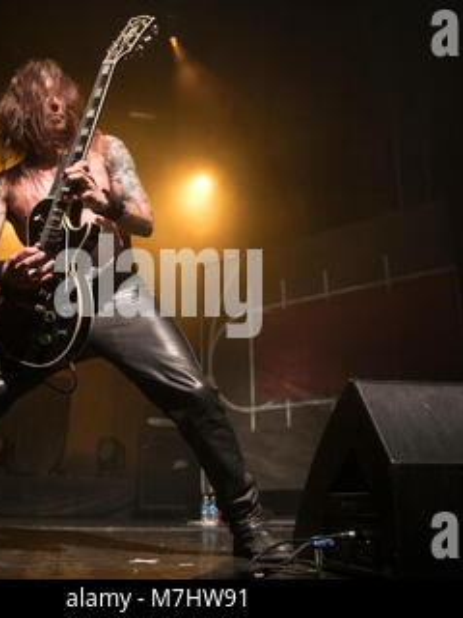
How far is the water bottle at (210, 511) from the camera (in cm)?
520.5
